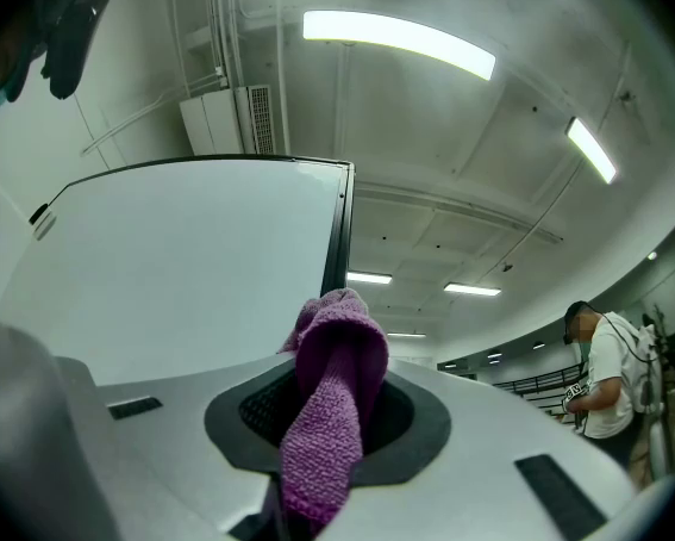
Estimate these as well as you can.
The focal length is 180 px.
Which has the lower depth value, pixel (417, 136) or pixel (364, 260)? pixel (417, 136)
Calculate the distance from pixel (210, 252) to pixel (364, 260). Give it in metres. A rough figure will do. 3.5
Is pixel (210, 252) or pixel (461, 222) the nearer one? pixel (210, 252)
Guess how far pixel (317, 120) is from the lens. Give it in metres. A rough figure will do. 1.5
Which has more distance from the camera: pixel (443, 249) or pixel (401, 205)? pixel (443, 249)
